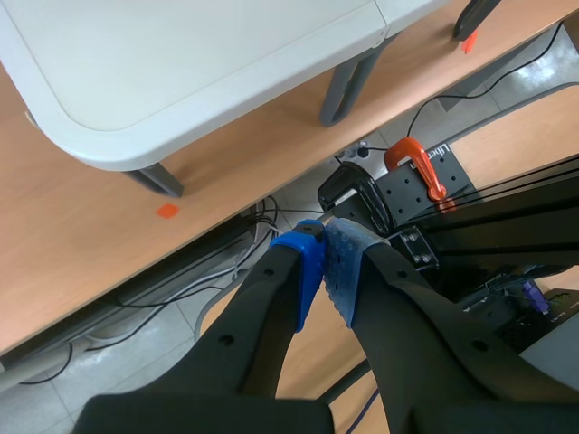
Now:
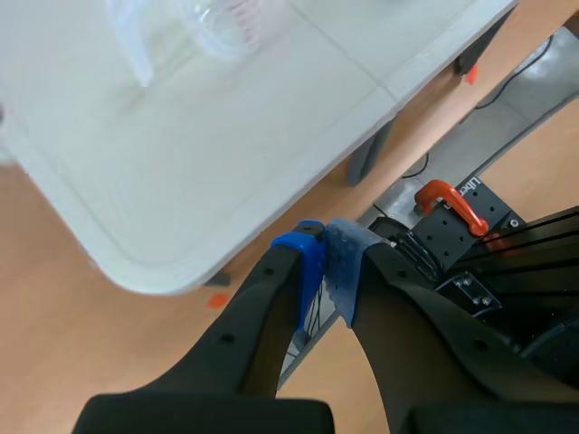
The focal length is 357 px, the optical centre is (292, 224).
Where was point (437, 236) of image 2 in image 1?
[396, 192]
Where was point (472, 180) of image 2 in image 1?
[442, 146]
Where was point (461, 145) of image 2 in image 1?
[443, 131]
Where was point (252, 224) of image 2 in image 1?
[210, 113]
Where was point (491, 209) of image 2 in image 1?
[453, 178]
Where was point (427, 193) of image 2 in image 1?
[397, 149]
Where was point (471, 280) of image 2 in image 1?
[417, 236]
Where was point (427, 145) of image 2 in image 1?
[409, 103]
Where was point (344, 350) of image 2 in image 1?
hidden
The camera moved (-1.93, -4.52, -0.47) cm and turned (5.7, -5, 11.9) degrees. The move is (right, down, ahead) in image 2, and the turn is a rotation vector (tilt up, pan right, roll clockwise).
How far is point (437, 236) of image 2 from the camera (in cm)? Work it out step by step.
Same point in image 1: (396, 192)
Lens distortion: small
Corrected for the turn = (396, 192) rotated by (-5.7, 5, -11.9) degrees = (424, 202)
Parallax in y = 202 - 236 = -34 px
Pixels from centre = 202 - 224 = -22 px
Depth = (focal length * move down - pixels from centre * move ahead) / parallax = (357 * (-4.52) - (-22) * (-0.47)) / (-34) = (-1613.64 - 10.34) / (-34) = -1623.98 / (-34) = 47.8 cm
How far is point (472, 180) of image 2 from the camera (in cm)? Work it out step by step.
Same point in image 1: (442, 146)
Lens distortion: small
Corrected for the turn = (442, 146) rotated by (-5.7, 5, -11.9) degrees = (460, 147)
Parallax in y = 147 - 180 = -33 px
Pixels from centre = 147 - 224 = -77 px
Depth = (focal length * move down - pixels from centre * move ahead) / parallax = (357 * (-4.52) - (-77) * (-0.47)) / (-33) = (-1613.64 - 36.19) / (-33) = -1649.83 / (-33) = 50.0 cm
